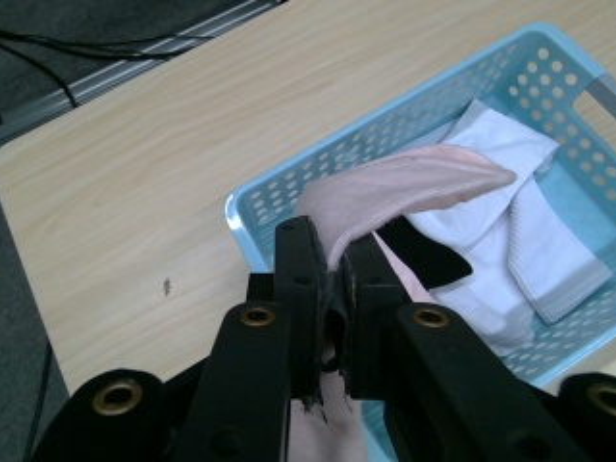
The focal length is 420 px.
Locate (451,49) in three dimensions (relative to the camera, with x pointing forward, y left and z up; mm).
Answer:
(431, -145, 185)

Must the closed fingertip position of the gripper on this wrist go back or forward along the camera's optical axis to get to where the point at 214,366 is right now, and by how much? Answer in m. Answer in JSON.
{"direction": "back", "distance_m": 0.054}

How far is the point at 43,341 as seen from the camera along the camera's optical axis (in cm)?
96.8

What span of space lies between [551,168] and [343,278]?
367mm

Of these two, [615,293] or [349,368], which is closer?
[349,368]

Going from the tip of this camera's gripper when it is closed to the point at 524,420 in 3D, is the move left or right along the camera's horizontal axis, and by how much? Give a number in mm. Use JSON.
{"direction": "right", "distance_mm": 24}

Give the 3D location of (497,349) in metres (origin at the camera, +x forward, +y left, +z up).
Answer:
(0.330, -0.146, -0.091)

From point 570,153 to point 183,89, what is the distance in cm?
36.6

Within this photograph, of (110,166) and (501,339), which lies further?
(110,166)

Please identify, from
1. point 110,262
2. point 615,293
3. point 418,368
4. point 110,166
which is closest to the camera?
point 418,368

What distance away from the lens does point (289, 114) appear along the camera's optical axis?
41.1cm

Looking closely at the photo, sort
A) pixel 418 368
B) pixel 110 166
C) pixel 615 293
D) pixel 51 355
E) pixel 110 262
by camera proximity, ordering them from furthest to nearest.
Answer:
pixel 51 355 > pixel 110 166 > pixel 110 262 > pixel 615 293 > pixel 418 368

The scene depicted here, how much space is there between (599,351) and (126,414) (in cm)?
39.2

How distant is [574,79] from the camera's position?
335 mm

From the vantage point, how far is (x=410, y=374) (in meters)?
0.07

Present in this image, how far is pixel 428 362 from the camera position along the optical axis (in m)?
0.06

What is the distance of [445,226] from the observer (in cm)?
34.5

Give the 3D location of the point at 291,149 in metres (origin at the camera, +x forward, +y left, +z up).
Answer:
(0.400, 0.016, 0.078)

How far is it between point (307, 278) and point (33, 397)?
112.6cm

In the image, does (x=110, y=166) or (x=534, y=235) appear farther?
(x=110, y=166)

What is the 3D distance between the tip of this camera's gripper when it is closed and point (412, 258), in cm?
24.1

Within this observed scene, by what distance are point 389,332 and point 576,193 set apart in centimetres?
37.7

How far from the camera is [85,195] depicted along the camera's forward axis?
389mm

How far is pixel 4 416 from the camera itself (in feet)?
3.02

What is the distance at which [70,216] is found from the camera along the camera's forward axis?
38.3 cm

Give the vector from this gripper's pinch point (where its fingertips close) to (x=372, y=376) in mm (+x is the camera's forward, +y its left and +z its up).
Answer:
(-31, -10, -21)

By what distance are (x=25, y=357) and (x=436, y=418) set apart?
1.17 m
